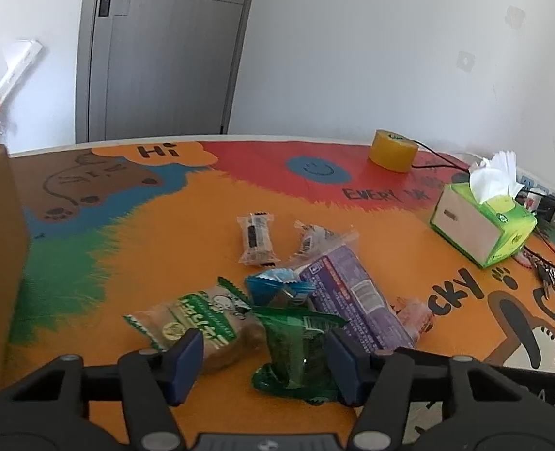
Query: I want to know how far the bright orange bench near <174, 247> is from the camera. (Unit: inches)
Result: Approx. 11.3 inches.
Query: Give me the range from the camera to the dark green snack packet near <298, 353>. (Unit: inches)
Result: Approx. 7.2 inches.
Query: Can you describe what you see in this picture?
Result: I see my black gripper in front of a colourfully painted table with a pile of snack packets in the middle, a tissue box and a roll of tape off to the side, and a wall and a grey door behind.
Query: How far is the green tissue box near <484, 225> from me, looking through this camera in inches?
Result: Approx. 13.9 inches.
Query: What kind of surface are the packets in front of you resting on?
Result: A table painted in bright colours, mostly orange.
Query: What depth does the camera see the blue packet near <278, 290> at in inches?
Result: Approx. 8.6 inches.
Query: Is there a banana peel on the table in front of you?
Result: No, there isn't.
